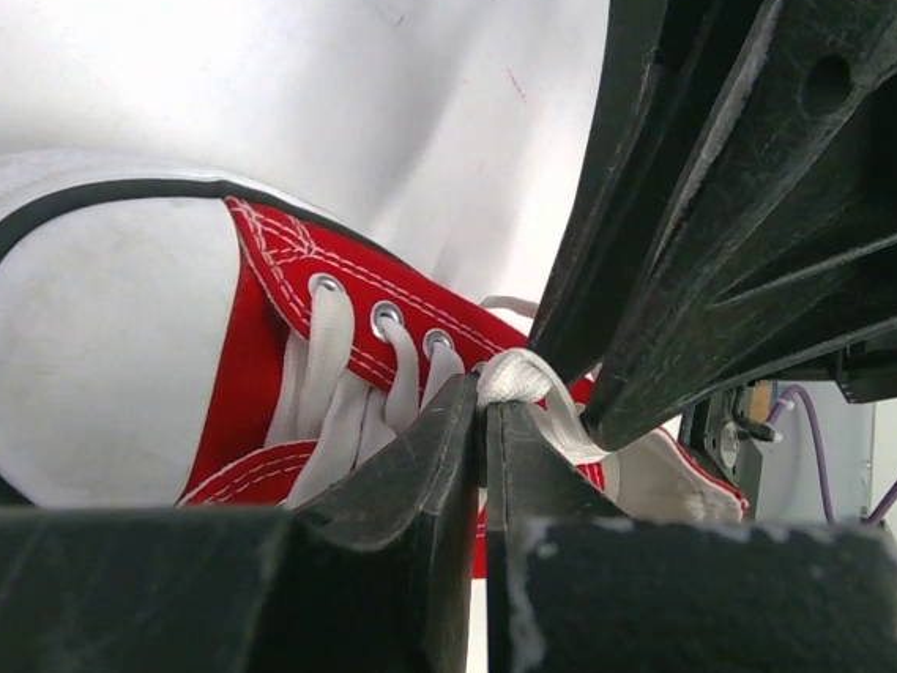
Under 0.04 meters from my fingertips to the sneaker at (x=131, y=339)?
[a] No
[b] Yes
[a] No
